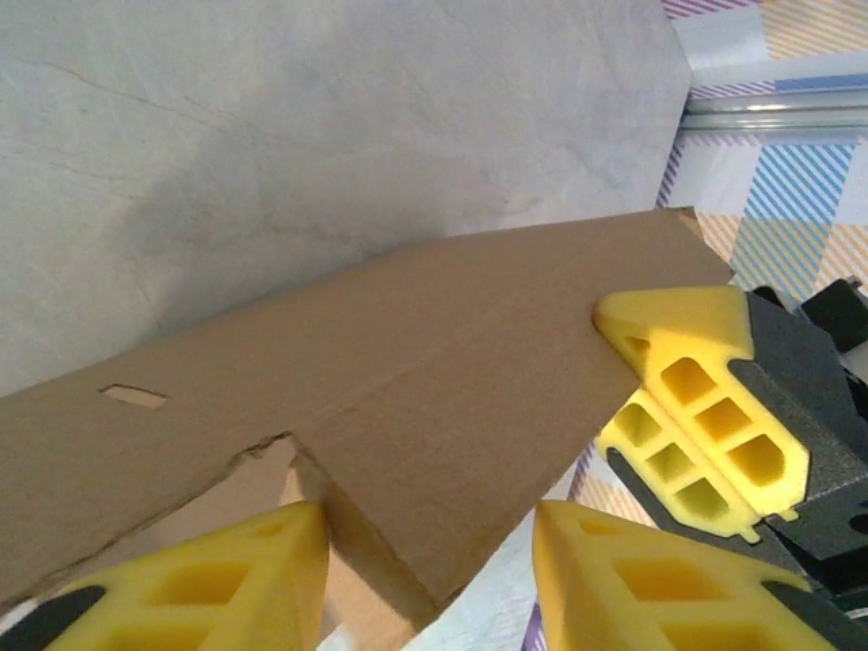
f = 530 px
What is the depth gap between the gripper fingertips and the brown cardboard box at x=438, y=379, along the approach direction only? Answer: 2.6 cm
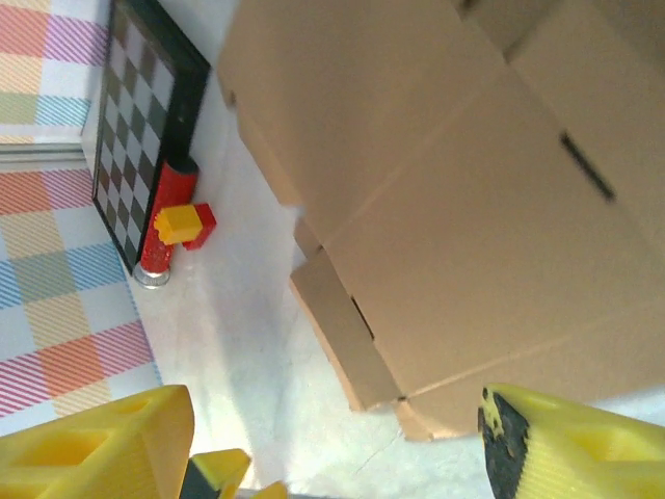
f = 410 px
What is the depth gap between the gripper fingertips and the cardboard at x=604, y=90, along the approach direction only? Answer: 13.6 cm
